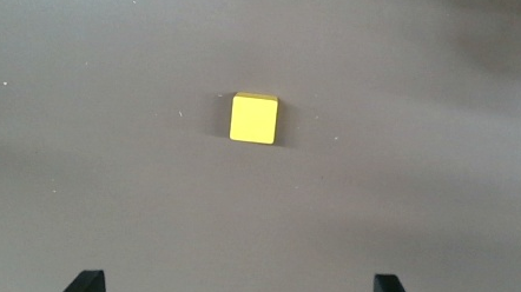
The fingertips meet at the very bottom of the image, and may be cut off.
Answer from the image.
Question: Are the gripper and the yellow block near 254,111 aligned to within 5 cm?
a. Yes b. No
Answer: a

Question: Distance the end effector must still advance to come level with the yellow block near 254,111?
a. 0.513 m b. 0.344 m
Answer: b

